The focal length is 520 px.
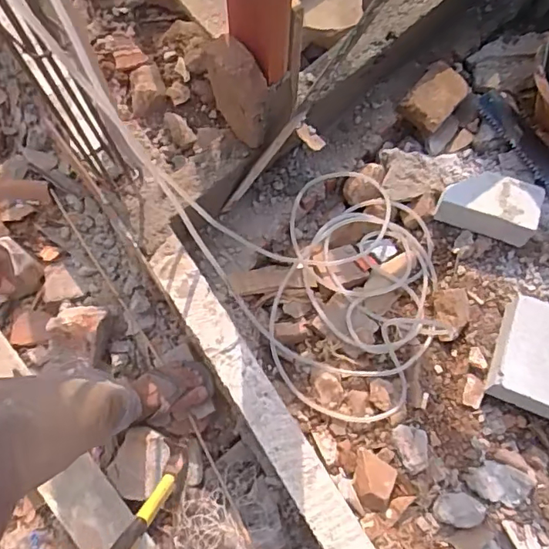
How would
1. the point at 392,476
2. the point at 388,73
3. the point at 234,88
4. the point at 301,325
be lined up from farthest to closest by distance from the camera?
1. the point at 388,73
2. the point at 301,325
3. the point at 392,476
4. the point at 234,88

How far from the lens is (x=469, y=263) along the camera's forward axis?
109.1 cm

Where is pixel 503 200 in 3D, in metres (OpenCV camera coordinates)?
(0.465, -0.151, 1.048)

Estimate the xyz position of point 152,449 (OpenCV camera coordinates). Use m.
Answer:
(-0.245, 0.350, 1.035)

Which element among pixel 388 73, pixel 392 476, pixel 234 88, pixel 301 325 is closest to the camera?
pixel 234 88

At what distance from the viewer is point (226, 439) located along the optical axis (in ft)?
3.748

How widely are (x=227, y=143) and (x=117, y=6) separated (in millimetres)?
564

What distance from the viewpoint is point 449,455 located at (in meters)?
0.972

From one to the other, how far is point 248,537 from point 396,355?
45.8 cm

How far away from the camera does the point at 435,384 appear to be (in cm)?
100.7

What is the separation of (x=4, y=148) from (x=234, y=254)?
75.3 centimetres

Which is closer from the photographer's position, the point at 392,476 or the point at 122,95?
the point at 392,476

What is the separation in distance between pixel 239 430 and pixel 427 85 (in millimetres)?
855

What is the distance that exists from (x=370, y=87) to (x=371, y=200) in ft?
0.882

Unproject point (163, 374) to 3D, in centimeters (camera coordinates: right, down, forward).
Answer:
(-24.3, 21.8, 113.0)

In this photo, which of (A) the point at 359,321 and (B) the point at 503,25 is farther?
(B) the point at 503,25

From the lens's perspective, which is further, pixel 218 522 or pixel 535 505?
pixel 218 522

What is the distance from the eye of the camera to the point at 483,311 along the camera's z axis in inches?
41.59

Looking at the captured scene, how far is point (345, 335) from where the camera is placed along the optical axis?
1.028m

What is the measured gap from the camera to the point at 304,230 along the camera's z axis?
3.933 feet

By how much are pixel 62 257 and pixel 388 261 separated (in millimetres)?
787

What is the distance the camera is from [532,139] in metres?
1.137

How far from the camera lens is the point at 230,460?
3.678 feet
